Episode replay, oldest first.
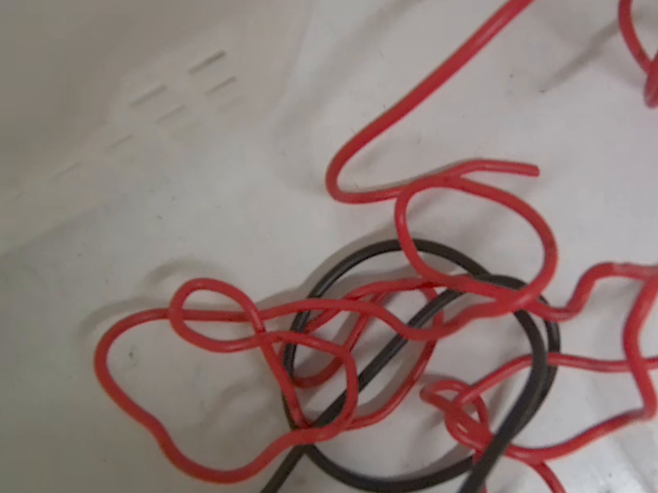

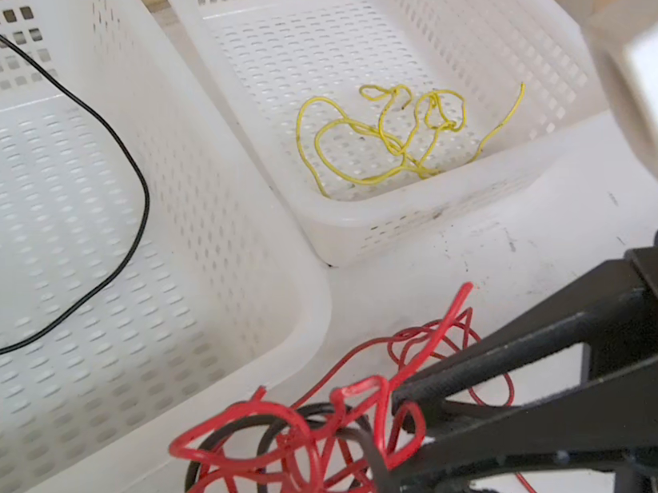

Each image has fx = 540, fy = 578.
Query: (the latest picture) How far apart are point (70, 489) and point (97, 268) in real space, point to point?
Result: 7.4 inches
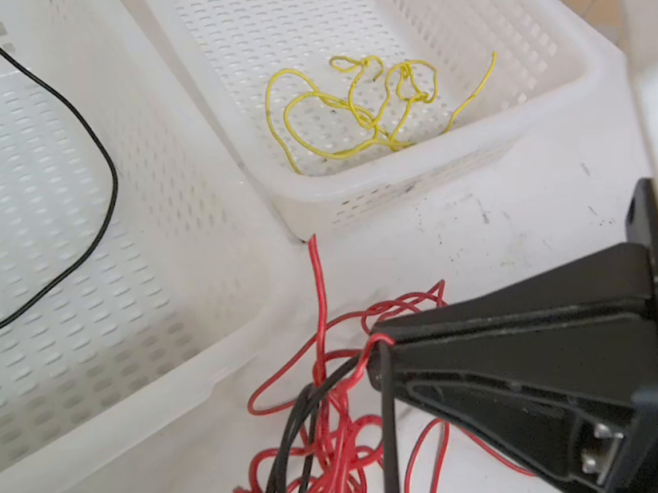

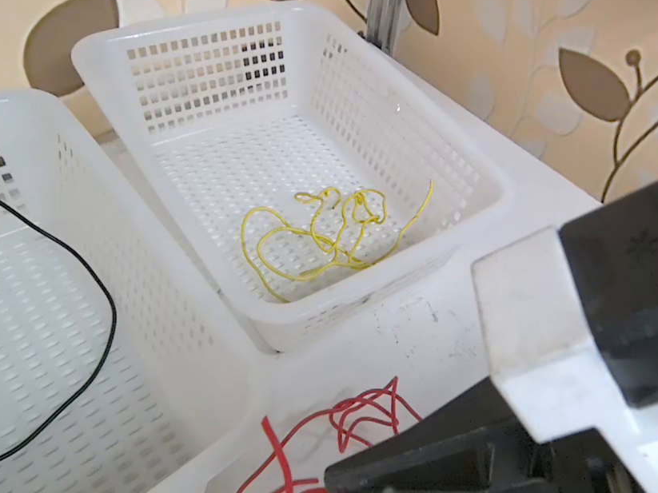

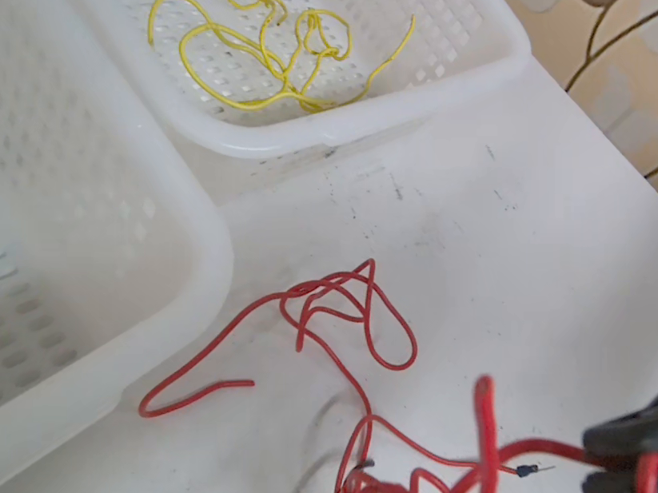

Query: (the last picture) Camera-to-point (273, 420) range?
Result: 11.2 inches
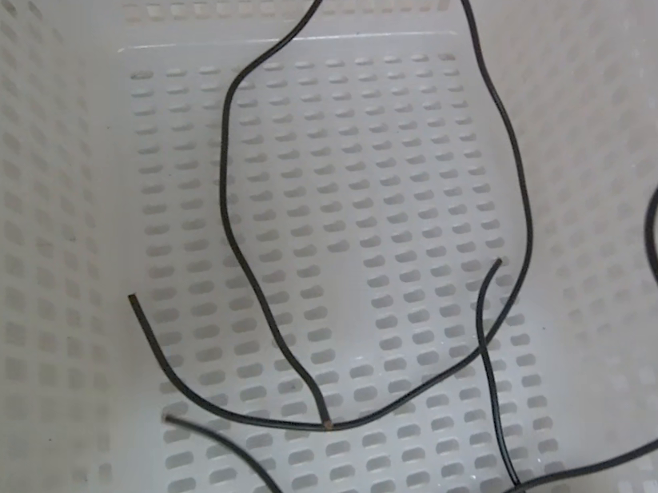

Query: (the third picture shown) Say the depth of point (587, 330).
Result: 4.8 inches
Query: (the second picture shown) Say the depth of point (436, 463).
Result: 5.1 inches
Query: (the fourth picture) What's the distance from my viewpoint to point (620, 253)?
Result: 3.7 inches
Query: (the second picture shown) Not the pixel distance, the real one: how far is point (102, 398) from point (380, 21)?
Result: 16.0 inches
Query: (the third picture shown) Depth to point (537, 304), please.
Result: 5.3 inches
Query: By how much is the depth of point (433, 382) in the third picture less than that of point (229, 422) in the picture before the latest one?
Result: 5.2 inches
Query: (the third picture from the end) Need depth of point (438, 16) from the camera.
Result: 30.4 inches
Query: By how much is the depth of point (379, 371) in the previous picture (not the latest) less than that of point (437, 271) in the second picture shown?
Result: 2.7 inches
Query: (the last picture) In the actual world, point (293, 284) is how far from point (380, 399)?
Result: 2.4 inches
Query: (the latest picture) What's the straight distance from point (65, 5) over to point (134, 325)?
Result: 5.1 inches
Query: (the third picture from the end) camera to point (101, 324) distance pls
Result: 17.6 inches
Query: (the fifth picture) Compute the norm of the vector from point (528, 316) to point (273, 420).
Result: 8.2 inches
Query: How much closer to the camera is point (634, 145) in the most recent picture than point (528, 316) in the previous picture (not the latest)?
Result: 7.1 inches
